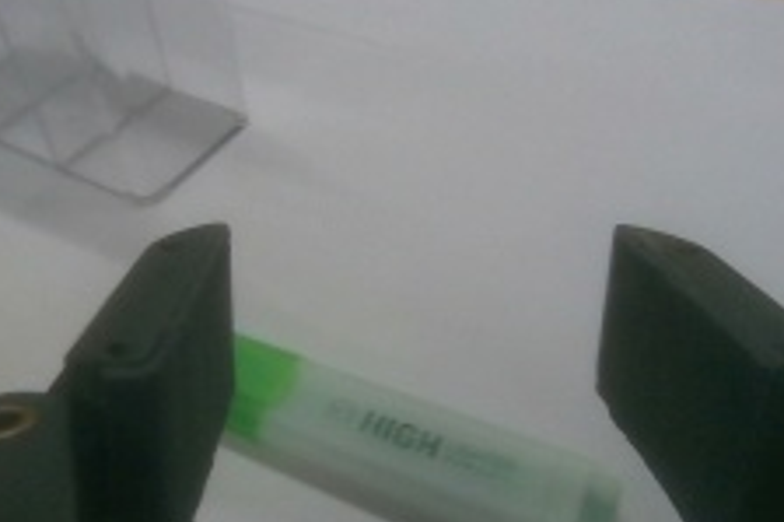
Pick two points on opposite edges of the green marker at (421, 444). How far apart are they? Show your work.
Real span ≈ 2.4 cm
Edge pixels: (400, 505), (435, 406)
Span in pixels = √((435 - 400)² + (505 - 406)²) = 105 px
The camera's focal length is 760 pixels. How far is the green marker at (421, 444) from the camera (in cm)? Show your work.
Depth = focal length · real span / span in pixels = 760 · 2.4 / 105 = 17.4 cm
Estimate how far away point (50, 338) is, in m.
0.221
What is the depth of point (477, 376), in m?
0.203
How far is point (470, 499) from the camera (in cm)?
16.5
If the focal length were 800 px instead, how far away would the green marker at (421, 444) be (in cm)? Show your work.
Depth = focal length · real span / span in pixels = 800 · 2.4 / 105 = 18.3 cm
